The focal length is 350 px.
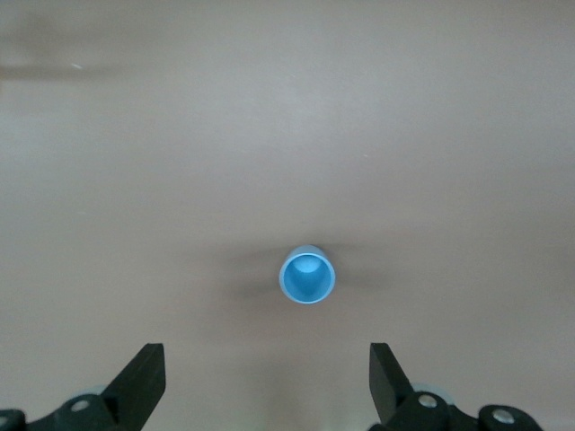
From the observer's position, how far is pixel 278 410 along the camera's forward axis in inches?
25.32

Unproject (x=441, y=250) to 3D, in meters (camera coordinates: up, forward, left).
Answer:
(-0.052, 0.576, -0.251)

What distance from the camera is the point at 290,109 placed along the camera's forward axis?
0.536 meters

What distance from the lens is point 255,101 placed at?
1.754 feet

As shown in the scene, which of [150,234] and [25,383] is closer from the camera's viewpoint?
[150,234]

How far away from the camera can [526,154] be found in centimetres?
54.0

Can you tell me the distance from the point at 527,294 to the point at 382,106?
40.2 cm

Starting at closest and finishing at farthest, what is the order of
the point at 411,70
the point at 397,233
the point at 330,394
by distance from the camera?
the point at 411,70, the point at 397,233, the point at 330,394

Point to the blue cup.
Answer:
(307, 276)

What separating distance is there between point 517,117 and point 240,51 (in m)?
0.433

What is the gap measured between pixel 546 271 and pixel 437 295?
18.1 centimetres

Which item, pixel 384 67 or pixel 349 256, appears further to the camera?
pixel 349 256

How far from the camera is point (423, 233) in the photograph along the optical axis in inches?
22.47

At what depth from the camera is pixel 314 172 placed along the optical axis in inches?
21.86

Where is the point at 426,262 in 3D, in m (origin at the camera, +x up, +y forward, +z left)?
(-0.072, 0.581, -0.227)

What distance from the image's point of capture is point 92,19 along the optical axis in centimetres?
51.7

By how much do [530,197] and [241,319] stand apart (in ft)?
1.699

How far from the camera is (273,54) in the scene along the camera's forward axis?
520mm
